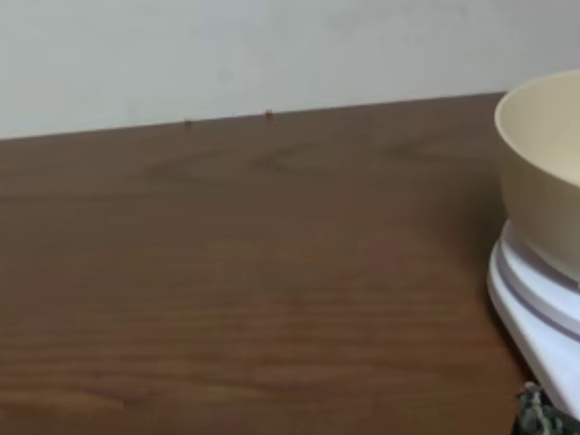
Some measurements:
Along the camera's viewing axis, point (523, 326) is 13in out.
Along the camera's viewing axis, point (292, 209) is 18in out.
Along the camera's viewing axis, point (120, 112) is 23in out.
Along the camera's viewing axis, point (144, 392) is 13in out.
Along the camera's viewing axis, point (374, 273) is 16in out.
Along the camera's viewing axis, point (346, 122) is 23in out.
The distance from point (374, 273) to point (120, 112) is 12in.
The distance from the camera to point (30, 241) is 17in.
